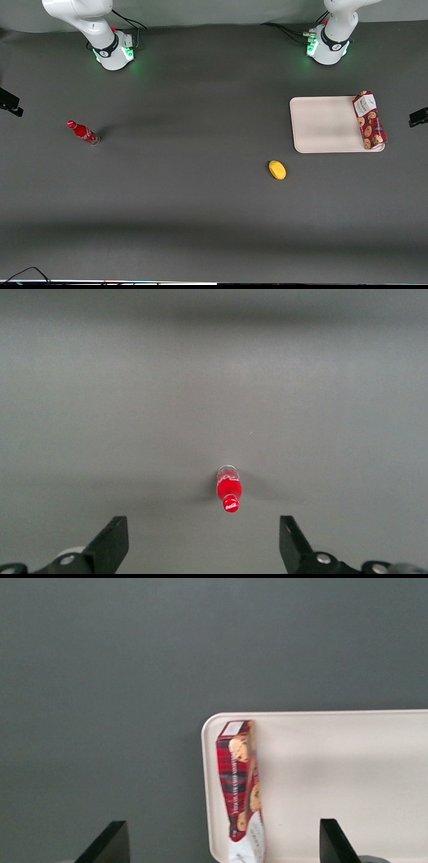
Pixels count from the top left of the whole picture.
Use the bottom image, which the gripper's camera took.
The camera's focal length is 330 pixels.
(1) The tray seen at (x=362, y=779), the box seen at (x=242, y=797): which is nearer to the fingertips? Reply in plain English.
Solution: The box is the closer one.
